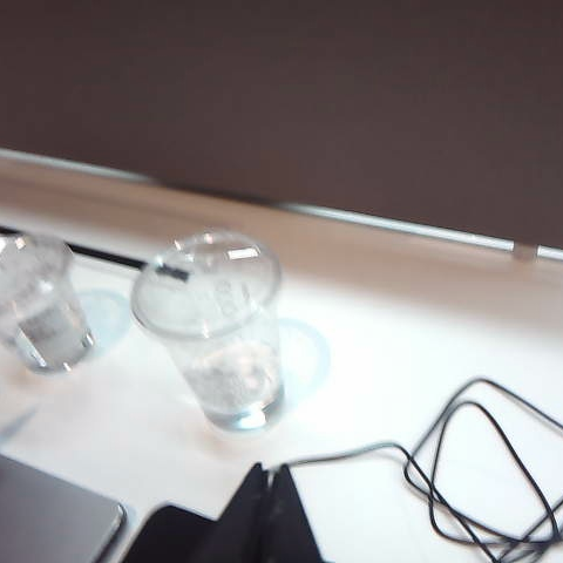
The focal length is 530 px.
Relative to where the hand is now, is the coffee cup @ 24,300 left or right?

left

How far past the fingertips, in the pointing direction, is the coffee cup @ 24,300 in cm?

approximately 27.5 centimetres

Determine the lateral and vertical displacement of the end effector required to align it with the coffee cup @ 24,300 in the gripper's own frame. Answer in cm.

22.6 centimetres to the left / 14.7 centimetres down

